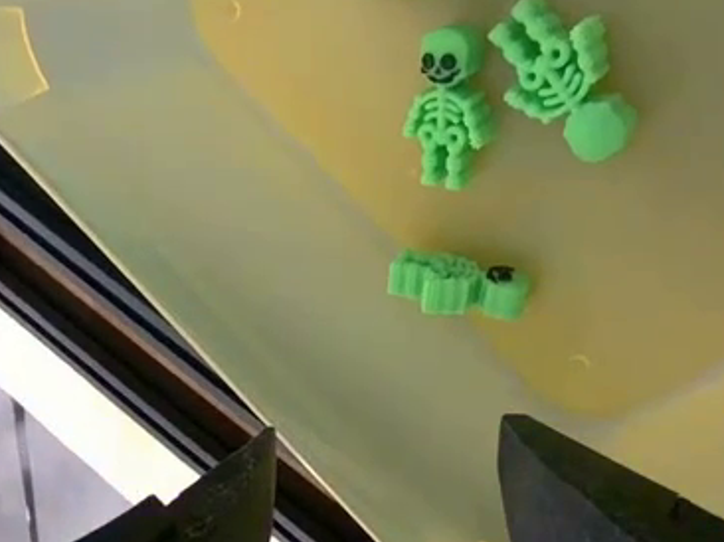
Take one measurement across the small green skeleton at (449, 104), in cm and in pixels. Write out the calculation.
Physical size ≈ 3.5 cm
Edge pixels: (449, 28), (449, 188)
Apparent size = 188 − 28 = 160 px
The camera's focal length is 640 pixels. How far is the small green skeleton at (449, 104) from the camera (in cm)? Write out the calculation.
Distance from the camera = focal length × physical size ÷ apparent size = 640 × 3.5 ÷ 160 = 14.0 cm
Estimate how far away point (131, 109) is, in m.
0.167
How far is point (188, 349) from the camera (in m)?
0.240
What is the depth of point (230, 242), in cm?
16.2
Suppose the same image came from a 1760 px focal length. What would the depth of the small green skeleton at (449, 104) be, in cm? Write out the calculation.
Distance from the camera = focal length × physical size ÷ apparent size = 1760 × 3.5 ÷ 160 = 38.5 cm
